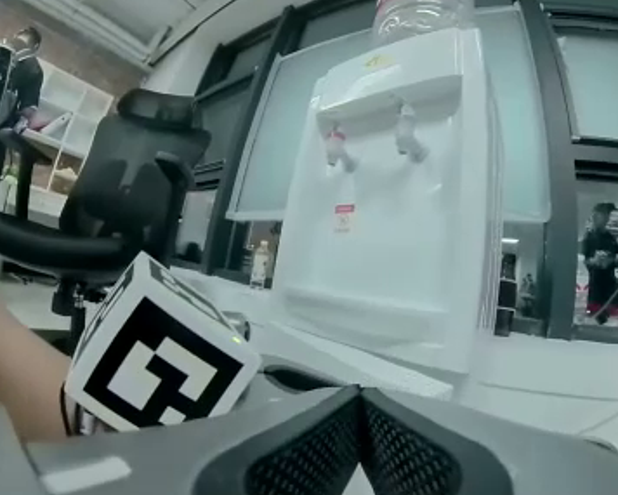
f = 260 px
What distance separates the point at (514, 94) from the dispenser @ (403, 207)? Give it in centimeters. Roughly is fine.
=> 102 cm
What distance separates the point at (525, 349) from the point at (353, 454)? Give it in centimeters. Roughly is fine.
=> 59 cm
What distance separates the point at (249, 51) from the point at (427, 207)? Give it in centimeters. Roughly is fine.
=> 263 cm
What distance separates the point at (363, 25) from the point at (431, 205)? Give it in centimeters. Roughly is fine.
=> 180 cm
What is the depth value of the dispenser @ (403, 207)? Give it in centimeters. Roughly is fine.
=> 31 cm
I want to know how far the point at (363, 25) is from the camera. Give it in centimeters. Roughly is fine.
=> 141 cm
